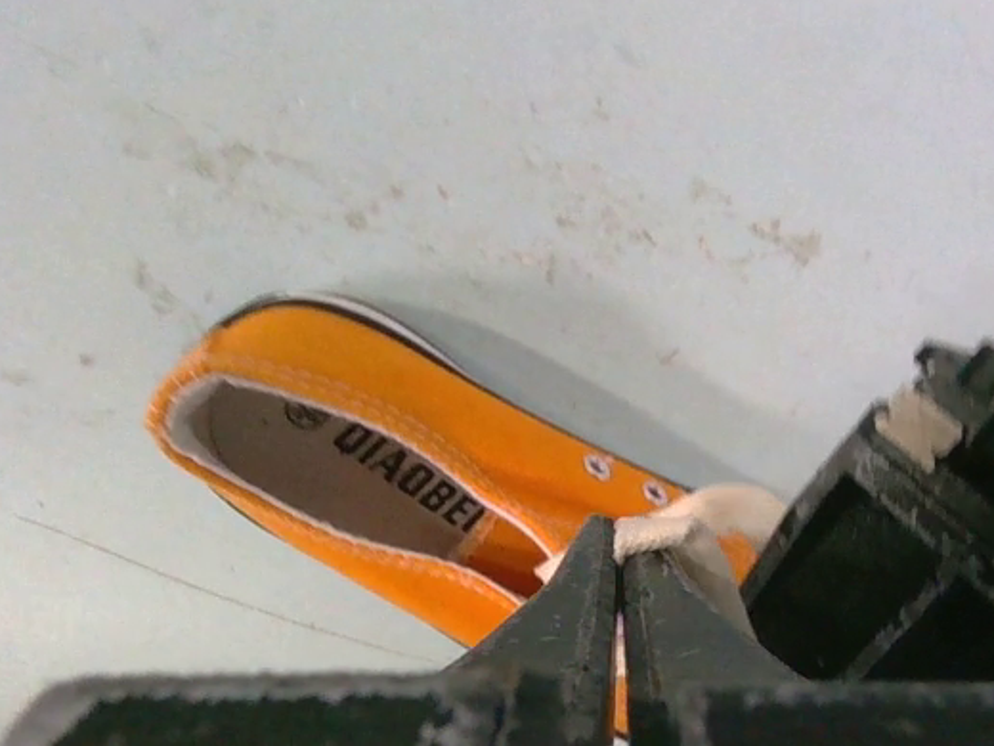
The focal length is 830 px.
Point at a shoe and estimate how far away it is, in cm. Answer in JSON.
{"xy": [312, 437], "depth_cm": 22.1}
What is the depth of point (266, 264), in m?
0.228
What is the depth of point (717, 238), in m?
0.259
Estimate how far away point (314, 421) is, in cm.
22.0
